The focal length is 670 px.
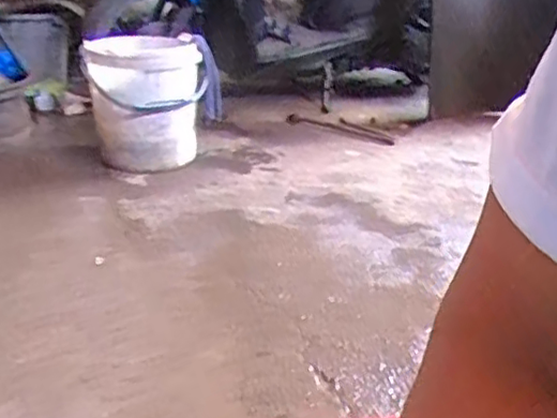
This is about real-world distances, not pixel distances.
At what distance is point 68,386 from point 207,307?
0.955 ft

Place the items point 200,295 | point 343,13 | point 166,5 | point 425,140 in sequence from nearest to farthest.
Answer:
point 200,295
point 425,140
point 166,5
point 343,13

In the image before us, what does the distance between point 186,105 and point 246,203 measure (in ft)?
1.27

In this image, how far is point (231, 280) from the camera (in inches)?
50.83

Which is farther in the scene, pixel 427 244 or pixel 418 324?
pixel 427 244

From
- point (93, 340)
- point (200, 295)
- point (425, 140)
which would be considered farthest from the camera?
point (425, 140)

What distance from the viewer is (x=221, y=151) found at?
1.92 meters

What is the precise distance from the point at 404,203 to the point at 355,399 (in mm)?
705

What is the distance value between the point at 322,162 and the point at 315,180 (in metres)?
0.13

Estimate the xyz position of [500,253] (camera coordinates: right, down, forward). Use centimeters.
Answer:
(11.2, 2.2, 33.3)

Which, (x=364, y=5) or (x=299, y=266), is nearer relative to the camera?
(x=299, y=266)

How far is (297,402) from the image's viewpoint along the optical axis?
3.201ft

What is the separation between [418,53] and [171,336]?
77.74 inches

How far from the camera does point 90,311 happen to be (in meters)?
1.16

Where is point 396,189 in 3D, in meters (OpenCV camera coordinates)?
(0.296, -0.050, 1.660)

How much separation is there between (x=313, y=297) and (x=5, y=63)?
1329mm

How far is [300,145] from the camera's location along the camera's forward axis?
1982mm

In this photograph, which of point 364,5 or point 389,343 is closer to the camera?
point 389,343

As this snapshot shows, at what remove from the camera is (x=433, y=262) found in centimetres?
136.4

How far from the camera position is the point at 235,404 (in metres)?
0.96

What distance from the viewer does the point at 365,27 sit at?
8.876 feet

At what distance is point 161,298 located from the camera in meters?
1.20

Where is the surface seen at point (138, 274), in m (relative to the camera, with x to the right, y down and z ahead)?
(-0.266, 0.125, 1.288)
